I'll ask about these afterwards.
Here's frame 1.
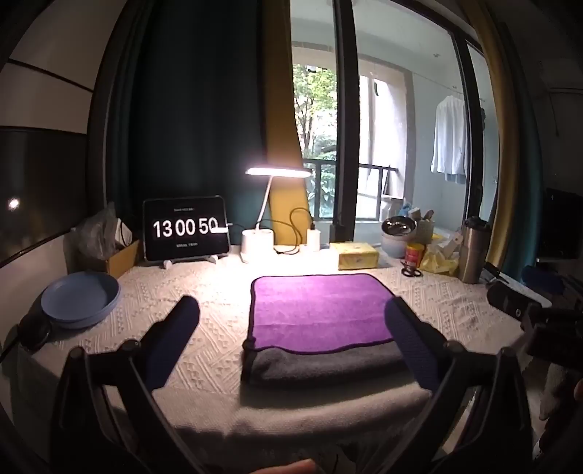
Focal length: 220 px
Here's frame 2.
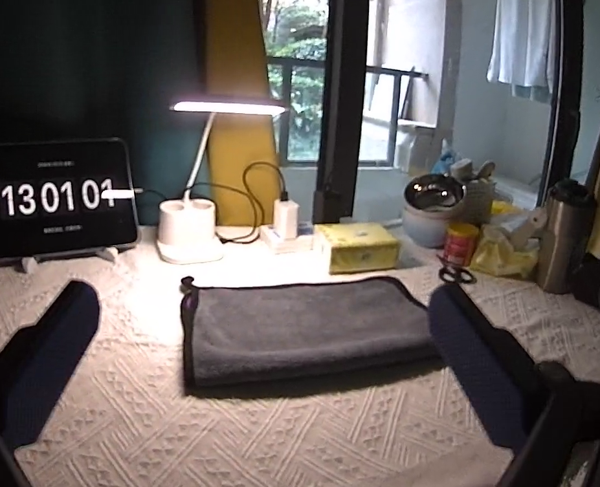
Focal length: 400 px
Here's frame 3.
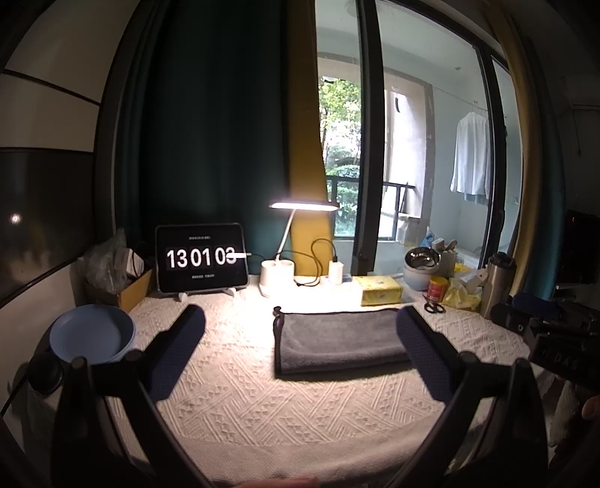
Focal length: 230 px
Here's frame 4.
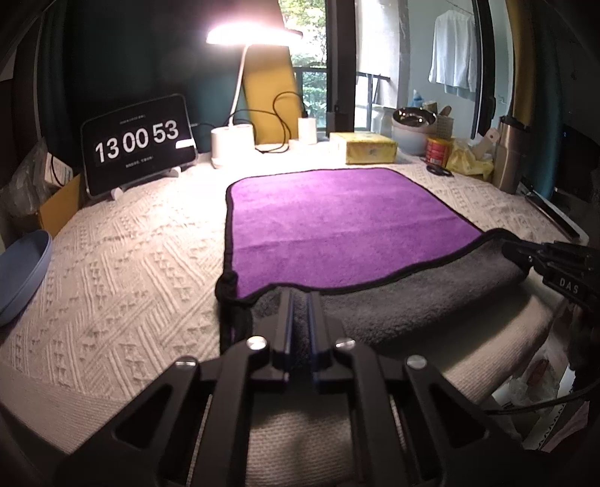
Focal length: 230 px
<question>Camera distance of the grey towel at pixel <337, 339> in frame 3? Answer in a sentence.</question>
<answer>Measured from the camera, the grey towel at pixel <337, 339> in frame 3 is 0.413 metres away.</answer>
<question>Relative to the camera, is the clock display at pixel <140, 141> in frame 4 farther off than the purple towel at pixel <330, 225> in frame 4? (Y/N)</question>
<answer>Y</answer>
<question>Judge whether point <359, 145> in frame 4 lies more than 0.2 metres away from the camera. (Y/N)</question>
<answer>Y</answer>
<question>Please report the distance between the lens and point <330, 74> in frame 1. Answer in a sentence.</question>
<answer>From the lens, point <330, 74> in frame 1 is about 2.245 metres away.</answer>
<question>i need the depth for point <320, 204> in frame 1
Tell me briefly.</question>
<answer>Point <320, 204> in frame 1 is at a depth of 2.542 metres.</answer>
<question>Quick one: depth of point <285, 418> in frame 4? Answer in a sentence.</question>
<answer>The estimated depth of point <285, 418> in frame 4 from the camera is 0.096 metres.</answer>
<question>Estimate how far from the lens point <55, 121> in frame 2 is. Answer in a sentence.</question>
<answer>Point <55, 121> in frame 2 lies at roughly 0.535 metres from the camera.</answer>
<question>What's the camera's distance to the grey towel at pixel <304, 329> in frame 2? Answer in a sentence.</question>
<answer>The range from the camera to the grey towel at pixel <304, 329> in frame 2 is 0.460 metres.</answer>
